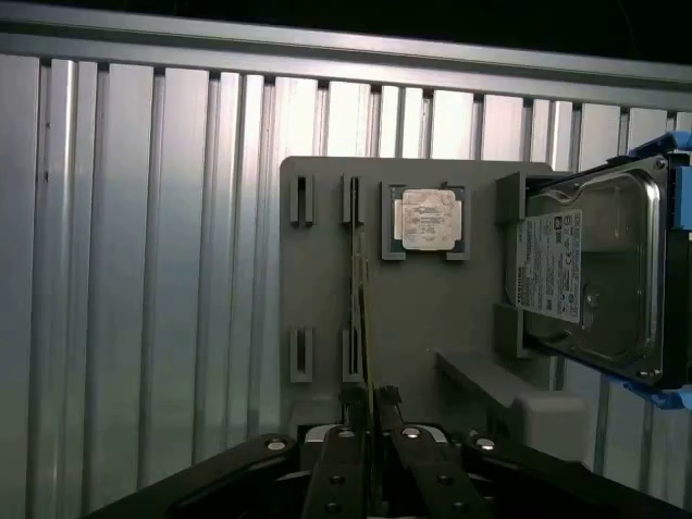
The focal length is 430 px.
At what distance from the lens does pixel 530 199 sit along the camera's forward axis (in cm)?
28.4

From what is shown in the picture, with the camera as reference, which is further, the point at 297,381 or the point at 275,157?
the point at 275,157

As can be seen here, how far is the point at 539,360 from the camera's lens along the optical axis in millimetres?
326

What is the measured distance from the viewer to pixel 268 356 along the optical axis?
0.317m

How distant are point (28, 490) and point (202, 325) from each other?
0.564ft

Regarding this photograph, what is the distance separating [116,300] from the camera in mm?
310

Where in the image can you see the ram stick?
(365, 314)

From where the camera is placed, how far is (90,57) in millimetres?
309

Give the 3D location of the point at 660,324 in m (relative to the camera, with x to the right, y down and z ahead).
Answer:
(0.134, 0.028, 0.179)

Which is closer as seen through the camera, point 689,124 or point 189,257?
point 189,257

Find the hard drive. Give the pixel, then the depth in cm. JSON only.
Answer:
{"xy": [587, 271], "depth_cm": 22.3}

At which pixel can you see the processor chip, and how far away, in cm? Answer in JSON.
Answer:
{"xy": [425, 220], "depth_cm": 30.6}

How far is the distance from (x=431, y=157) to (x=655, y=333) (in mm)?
195

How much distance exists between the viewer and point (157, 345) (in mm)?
312

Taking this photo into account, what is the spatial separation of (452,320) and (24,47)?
1.207 feet

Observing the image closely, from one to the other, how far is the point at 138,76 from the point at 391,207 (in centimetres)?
20.7

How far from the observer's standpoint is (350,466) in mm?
89

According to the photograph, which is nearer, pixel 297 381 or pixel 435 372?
pixel 297 381

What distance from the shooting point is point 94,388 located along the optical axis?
309 mm

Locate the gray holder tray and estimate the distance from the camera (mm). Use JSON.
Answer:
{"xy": [434, 314], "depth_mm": 319}

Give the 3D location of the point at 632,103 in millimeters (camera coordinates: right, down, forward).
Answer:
(229, -124, 340)
